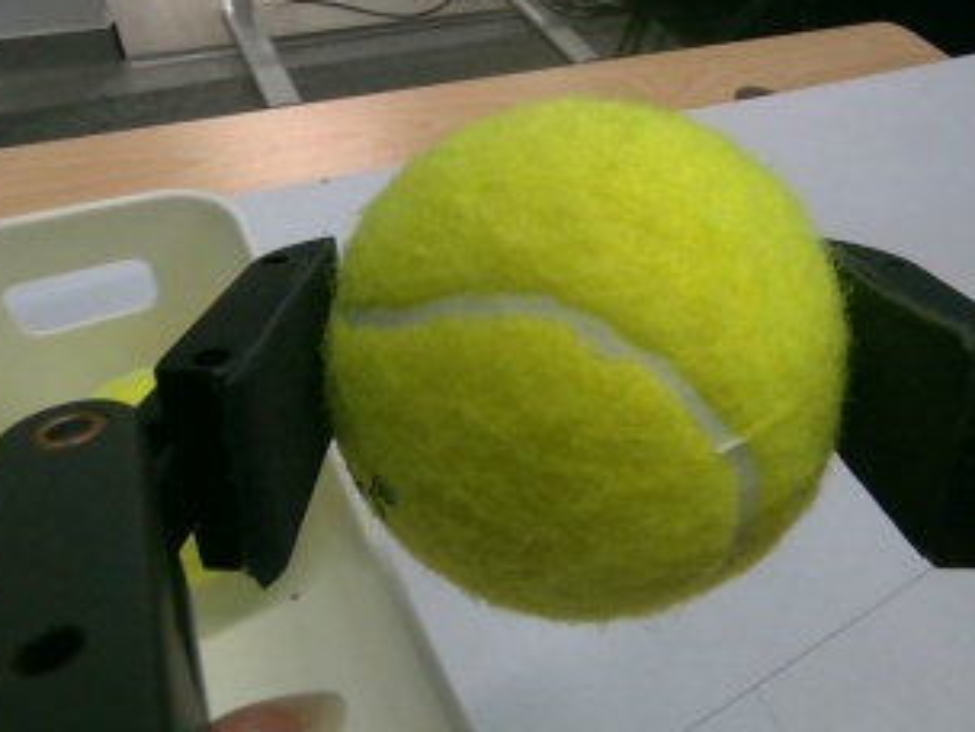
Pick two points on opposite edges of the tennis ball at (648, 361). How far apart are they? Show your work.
Real span ≈ 6.6 cm
Opposite edges: (328, 361), (845, 361)
Span in pixels = 845 - 328 = 517 px
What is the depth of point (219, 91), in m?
1.577
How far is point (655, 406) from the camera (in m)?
0.074
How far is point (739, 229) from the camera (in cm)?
8.0
